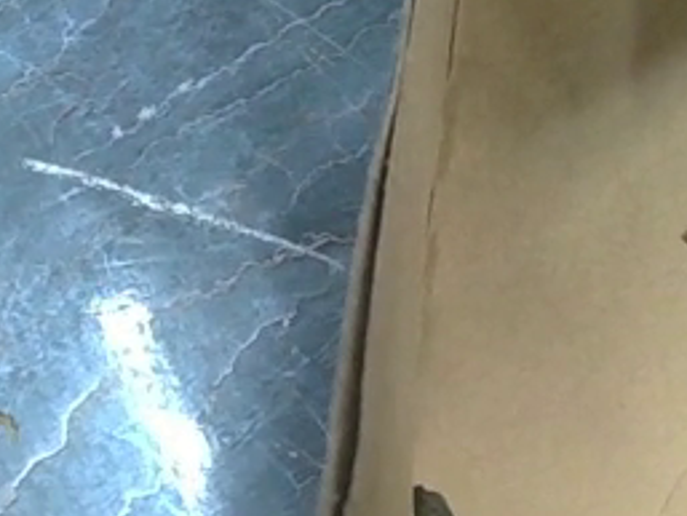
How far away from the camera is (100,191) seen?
222 millimetres

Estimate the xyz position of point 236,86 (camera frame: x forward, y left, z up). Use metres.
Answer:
(0.222, 0.022, 0.034)

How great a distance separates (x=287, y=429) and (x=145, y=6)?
0.300ft

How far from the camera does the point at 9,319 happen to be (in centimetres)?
22.4

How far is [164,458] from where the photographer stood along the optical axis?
0.23 m

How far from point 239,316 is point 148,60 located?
0.181ft

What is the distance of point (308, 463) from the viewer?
0.749 ft

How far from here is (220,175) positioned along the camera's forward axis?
22.3 cm

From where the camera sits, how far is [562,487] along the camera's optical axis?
22.6cm

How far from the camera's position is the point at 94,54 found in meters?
0.22

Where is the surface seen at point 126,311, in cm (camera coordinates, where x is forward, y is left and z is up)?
(22.4, 4.5, -1.2)

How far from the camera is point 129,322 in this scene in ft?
0.74

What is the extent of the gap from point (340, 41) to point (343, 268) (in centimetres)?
4.7

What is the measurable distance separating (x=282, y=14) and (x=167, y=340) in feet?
0.23

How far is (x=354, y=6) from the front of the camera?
0.22 meters

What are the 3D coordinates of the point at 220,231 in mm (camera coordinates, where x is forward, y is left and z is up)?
(224, 25, 5)

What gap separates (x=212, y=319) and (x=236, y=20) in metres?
0.06
